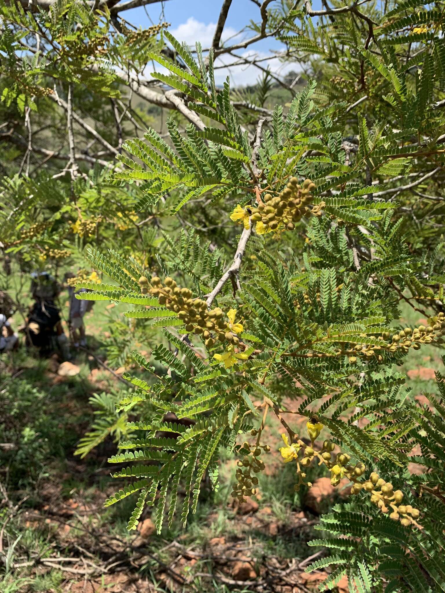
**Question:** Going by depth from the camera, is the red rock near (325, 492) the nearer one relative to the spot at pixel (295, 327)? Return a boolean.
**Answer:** false

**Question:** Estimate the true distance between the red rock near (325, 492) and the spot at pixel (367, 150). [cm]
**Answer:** 153.3 cm

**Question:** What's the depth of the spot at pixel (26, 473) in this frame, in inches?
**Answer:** 72.6 in

